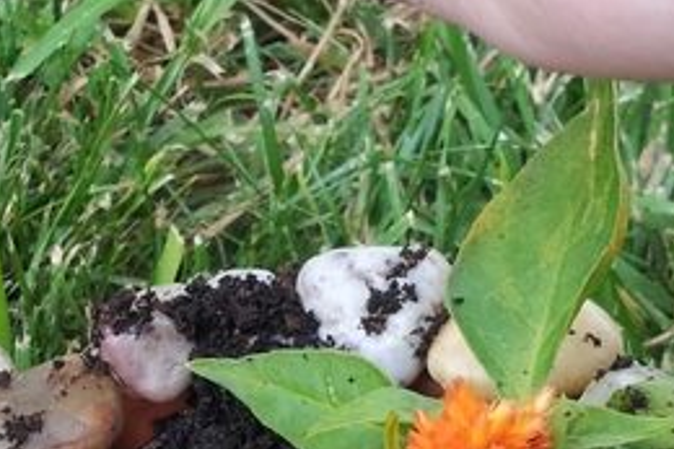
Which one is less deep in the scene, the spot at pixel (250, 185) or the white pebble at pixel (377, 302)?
white pebble at pixel (377, 302)
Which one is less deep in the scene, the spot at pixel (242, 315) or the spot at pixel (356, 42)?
spot at pixel (242, 315)
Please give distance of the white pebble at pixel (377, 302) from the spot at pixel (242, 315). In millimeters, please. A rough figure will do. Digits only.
27
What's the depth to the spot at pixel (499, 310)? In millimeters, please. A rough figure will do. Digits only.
573
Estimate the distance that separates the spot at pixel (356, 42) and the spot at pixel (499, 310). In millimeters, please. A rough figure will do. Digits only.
250
